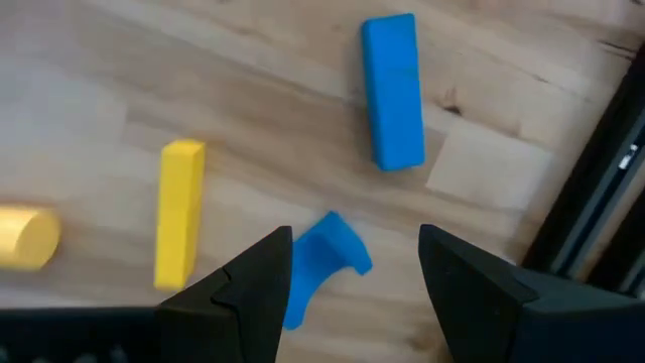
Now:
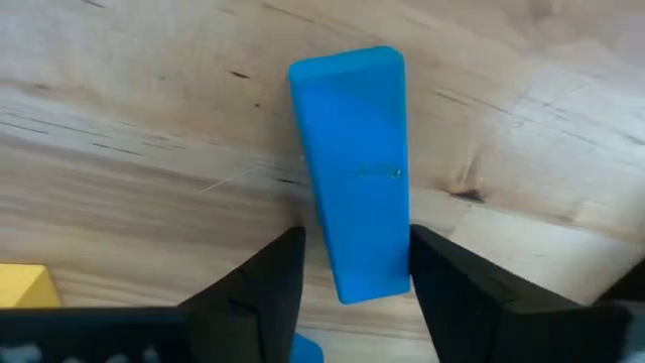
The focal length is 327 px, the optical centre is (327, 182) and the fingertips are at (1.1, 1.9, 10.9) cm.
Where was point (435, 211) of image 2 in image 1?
[435, 120]
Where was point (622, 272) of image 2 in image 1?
[560, 182]
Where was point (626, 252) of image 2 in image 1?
[559, 165]
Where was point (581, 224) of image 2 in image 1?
[525, 139]
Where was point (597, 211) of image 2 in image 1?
[532, 129]
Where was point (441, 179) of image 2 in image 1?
[436, 97]
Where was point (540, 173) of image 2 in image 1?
[492, 99]
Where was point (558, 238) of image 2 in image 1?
[513, 148]
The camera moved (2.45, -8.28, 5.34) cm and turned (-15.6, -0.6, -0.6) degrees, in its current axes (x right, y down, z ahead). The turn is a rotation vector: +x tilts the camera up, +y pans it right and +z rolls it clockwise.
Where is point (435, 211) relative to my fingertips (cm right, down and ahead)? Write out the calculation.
Match in image 1: (435, 120)
Lens distortion: small
Without the rotation = (435, 120) rotated by (15.6, 0.6, 0.6) degrees = (451, 21)
Disparity in y = 21 − 211 = -190 px
Pixels from centre = 21 − 182 = -161 px
Depth = (focal length × move down − pixels from centre × move ahead) ÷ disparity = (327 × (-8.28) − (-161) × 5.34) ÷ (-190) = (-2707.56 − (-859.74)) ÷ (-190) = -1847.82 ÷ (-190) = 9.7 cm
Right of the camera = (x − centre x) × depth ÷ focal length = (435 − 327) × 9.7 ÷ 327 = 3.2 cm
Down from the camera = (y − centre y) × depth ÷ focal length = (211 − 182) × 9.7 ÷ 327 = 0.9 cm
From the fingertips = (right, down, depth) − fingertips = (3.2, 0.9, 9.7) − (1.1, 1.9, 10.9) = (2.1, -1.0, -1.2) cm
Between the fingers? maybe
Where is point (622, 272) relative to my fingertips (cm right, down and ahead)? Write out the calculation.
Match in image 1: (560, 182)
Lens distortion: small
Without the rotation = (560, 182) rotated by (15.6, 0.6, 0.6) degrees = (575, 93)
Disparity in y = 93 − 272 = -179 px
Pixels from centre = 93 − 182 = -89 px
Depth = (focal length × move down − pixels from centre × move ahead) ÷ disparity = (327 × (-8.28) − (-89) × 5.34) ÷ (-179) = (-2707.56 − (-475.26)) ÷ (-179) = -2232.3 ÷ (-179) = 12.5 cm
Right of the camera = (x − centre x) × depth ÷ focal length = (622 − 327) × 12.5 ÷ 327 = 11.3 cm
Down from the camera = (y − centre y) × depth ÷ focal length = (272 − 182) × 12.5 ÷ 327 = 3.4 cm
From the fingertips = (right, down, depth) − fingertips = (11.3, 3.4, 12.5) − (1.1, 1.9, 10.9) = (10.2, 1.5, 1.6) cm
Between the fingers? no
